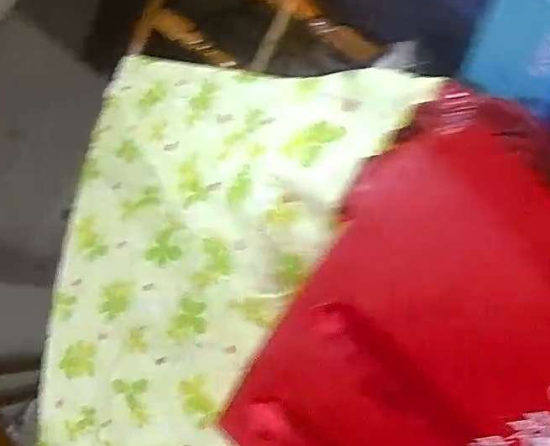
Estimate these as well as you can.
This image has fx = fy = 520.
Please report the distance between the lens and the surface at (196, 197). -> 107.0 cm
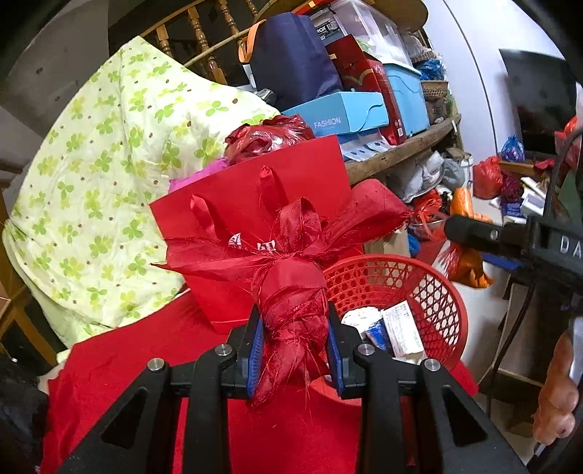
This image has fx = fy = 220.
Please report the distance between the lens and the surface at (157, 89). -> 61.9 cm
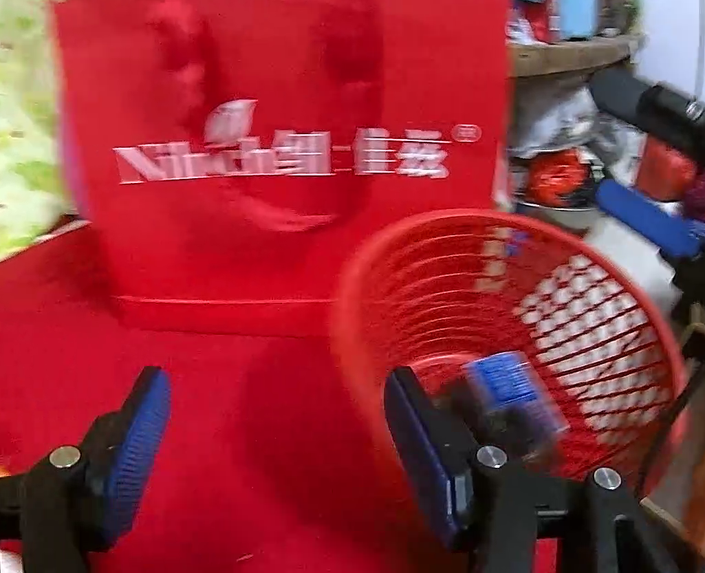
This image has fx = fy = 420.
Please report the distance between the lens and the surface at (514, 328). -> 35.3 cm
